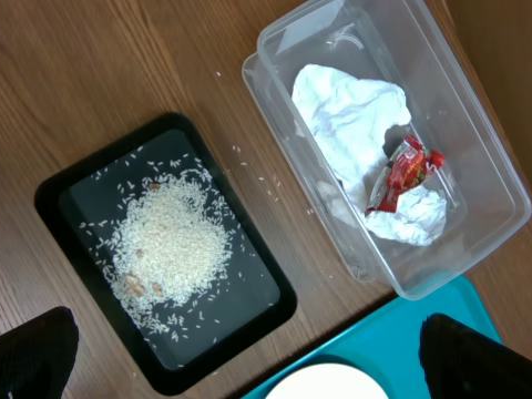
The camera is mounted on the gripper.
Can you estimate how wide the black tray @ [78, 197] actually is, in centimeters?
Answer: 20.1cm
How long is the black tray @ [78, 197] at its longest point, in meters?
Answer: 0.290m
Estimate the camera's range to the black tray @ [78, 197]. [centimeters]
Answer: 40.8cm
